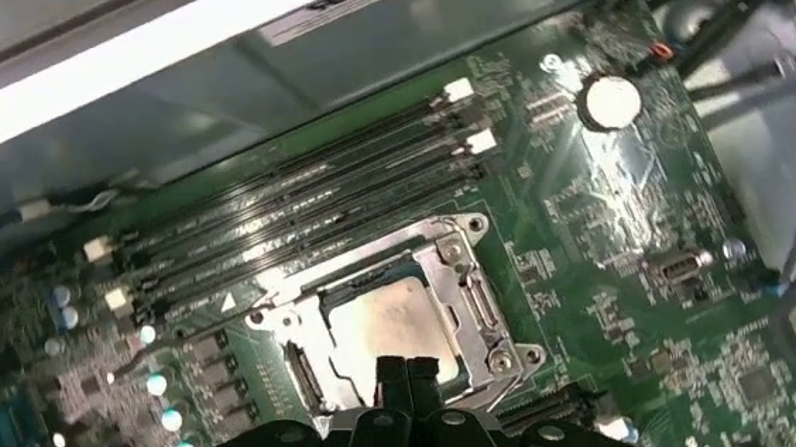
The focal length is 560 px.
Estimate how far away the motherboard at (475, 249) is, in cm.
22.2
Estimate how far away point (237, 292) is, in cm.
22.2
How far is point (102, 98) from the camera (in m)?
0.076
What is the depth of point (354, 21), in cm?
12.9
